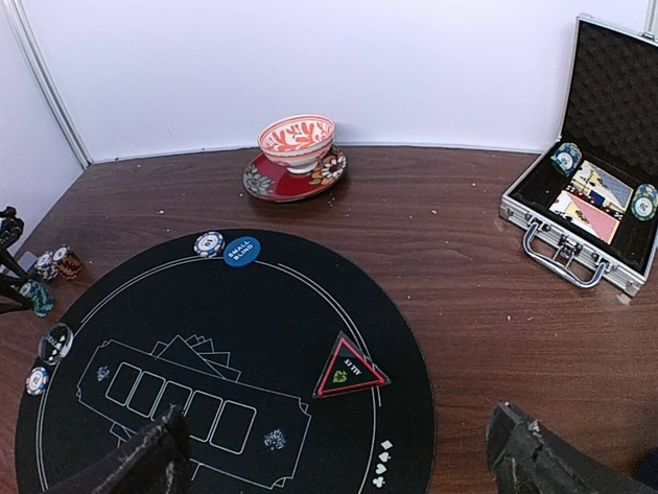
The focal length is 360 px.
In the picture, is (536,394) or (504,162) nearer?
(536,394)

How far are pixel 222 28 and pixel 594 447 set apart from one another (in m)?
0.721

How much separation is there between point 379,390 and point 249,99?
0.515 metres

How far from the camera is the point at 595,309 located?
0.991 ft

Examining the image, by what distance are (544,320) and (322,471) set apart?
10.09 inches

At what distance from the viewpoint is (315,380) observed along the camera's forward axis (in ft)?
1.003

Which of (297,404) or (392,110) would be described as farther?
(392,110)

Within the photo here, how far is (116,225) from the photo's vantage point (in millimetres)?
524

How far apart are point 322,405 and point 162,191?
0.462 meters

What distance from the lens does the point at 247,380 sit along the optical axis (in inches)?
12.34

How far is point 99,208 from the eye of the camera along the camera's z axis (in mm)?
571

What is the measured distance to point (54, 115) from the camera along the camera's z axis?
2.103ft

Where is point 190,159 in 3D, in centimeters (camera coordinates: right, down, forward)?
(-26.6, -16.7, 63.2)

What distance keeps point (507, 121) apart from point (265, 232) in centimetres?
42.0

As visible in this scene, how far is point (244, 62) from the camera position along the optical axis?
0.525 m

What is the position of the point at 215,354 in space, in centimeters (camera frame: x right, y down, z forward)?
(-11.5, 10.9, 33.6)

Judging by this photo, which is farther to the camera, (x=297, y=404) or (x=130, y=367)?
(x=130, y=367)

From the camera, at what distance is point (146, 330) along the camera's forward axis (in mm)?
366

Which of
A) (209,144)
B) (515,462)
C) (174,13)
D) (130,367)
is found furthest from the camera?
(209,144)

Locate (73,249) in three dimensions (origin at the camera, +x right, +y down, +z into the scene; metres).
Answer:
(-0.439, 0.005, 0.500)

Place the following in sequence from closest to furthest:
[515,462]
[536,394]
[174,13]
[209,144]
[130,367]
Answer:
1. [515,462]
2. [536,394]
3. [130,367]
4. [174,13]
5. [209,144]

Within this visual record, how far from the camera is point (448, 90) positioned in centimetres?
49.5

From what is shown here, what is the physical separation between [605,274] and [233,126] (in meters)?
0.637
